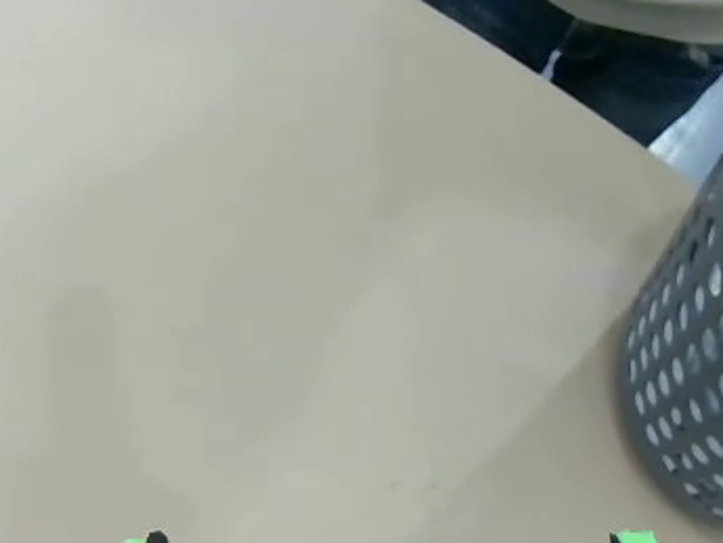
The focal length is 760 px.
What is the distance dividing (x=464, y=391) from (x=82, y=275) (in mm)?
250

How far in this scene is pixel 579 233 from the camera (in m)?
0.505

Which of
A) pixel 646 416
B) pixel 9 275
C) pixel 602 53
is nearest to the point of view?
pixel 646 416

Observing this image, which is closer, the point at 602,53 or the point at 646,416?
the point at 646,416

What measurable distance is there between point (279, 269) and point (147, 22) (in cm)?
24.0

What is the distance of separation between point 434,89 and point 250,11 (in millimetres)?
157

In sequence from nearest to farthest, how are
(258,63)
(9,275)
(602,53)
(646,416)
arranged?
1. (646,416)
2. (9,275)
3. (258,63)
4. (602,53)

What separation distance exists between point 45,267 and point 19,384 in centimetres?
7.9

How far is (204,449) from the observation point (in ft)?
1.394

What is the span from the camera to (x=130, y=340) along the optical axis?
0.449 m

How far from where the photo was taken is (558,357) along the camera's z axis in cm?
46.5

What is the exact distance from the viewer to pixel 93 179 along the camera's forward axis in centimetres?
49.5

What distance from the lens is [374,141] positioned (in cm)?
52.3

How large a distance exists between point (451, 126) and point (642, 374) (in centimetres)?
22.7

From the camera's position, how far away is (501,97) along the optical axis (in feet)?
1.801

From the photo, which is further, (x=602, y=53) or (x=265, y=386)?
(x=602, y=53)

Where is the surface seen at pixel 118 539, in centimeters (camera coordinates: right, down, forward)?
(-14.0, 14.9, 39.8)

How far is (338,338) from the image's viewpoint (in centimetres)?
46.0

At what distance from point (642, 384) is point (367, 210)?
208mm

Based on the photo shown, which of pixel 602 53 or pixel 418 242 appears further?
pixel 602 53

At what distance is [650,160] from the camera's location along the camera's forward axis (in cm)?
53.8

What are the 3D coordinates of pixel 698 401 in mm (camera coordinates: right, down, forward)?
(162, 61, 337)

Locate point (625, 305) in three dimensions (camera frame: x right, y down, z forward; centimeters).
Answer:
(17.5, 2.1, 48.5)
